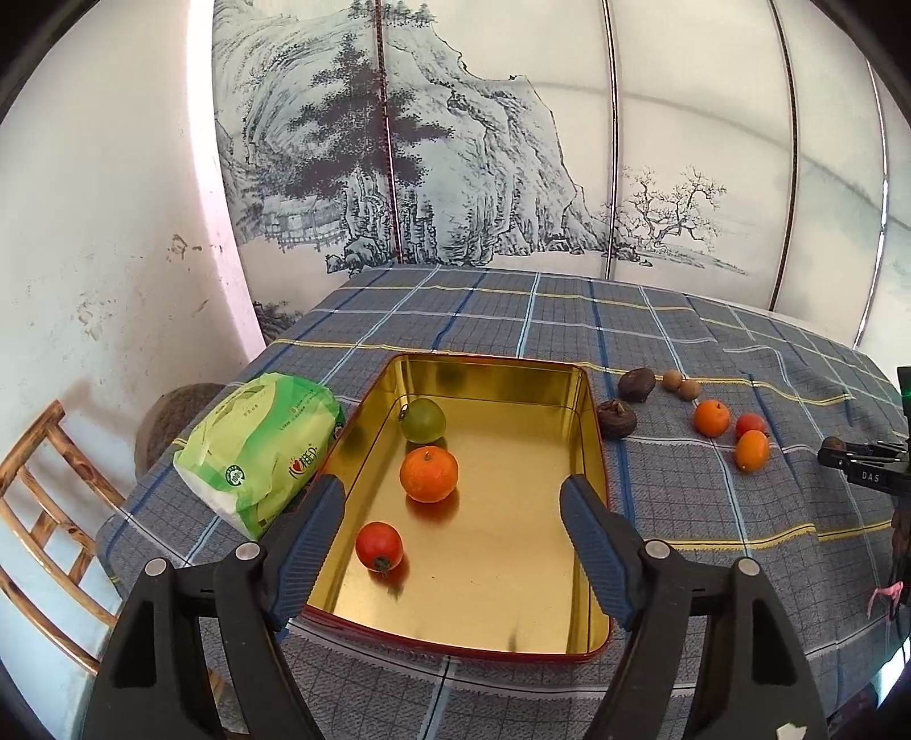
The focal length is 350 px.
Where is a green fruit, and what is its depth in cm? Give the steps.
Position in the image: (423, 420)
Endpoints: (400, 421), (446, 421)
Span in the image = 446 - 400 = 46 px
Real span ≈ 3.7 cm
Depth = focal length × real span / span in the image = 350 × 3.7 / 46 = 28.2 cm
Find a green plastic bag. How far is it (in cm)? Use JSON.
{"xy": [259, 442], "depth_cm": 22.7}
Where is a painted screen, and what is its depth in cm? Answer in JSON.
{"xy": [456, 171], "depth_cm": 65.7}
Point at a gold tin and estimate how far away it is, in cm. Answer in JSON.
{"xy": [575, 399], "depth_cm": 30.6}
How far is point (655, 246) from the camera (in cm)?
67.0
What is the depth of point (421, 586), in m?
0.193
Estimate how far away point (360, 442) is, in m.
0.266
